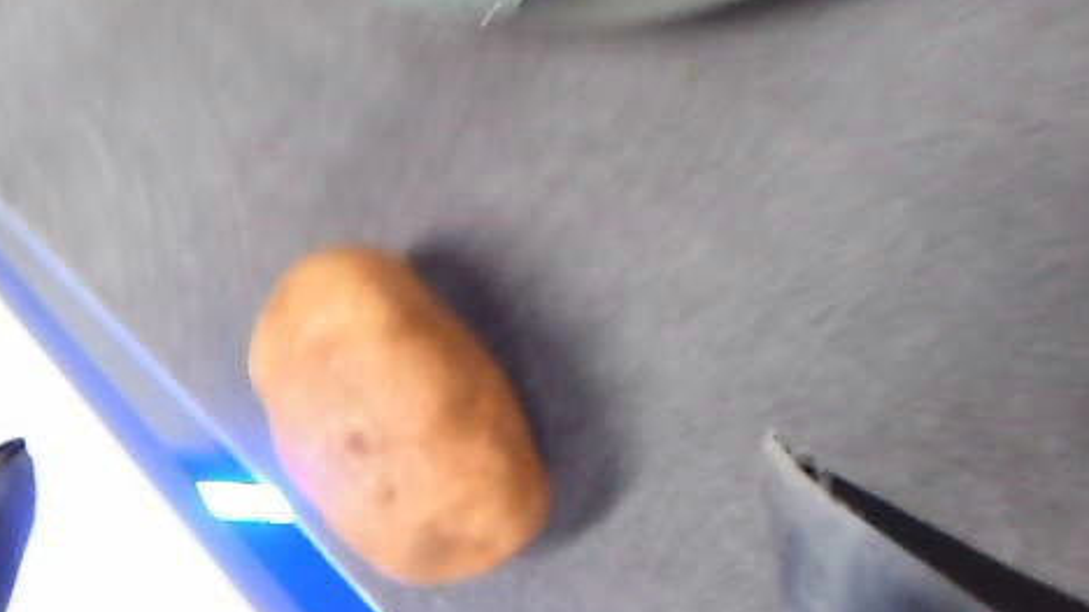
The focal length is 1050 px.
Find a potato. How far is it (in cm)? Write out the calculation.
Location: (396, 420)
Edge pixels: (278, 285), (507, 557)
Apparent size = sqrt((507 - 278)**2 + (557 - 285)**2) = 356 px
True size ~ 9.3 cm
Distance = focal length * true size / apparent size = 1050 * 9.3 / 356 = 27.4 cm
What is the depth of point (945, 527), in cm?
25.2
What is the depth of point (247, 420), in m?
0.326
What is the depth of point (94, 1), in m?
0.377
